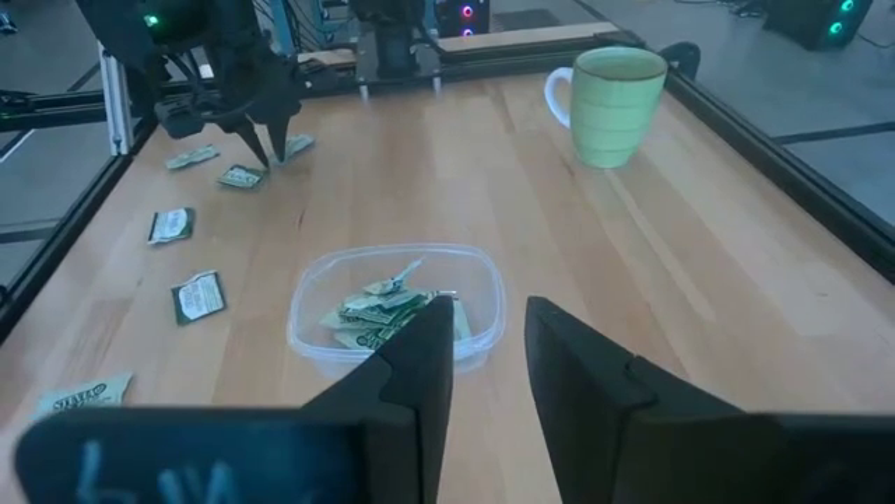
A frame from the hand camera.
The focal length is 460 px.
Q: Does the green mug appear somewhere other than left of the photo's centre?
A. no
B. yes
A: B
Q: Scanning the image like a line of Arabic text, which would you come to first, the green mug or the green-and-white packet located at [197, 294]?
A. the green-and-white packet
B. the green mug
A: B
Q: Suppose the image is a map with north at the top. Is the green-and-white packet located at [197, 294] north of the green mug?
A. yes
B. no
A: B
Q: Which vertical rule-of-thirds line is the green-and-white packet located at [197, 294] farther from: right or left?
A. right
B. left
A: A
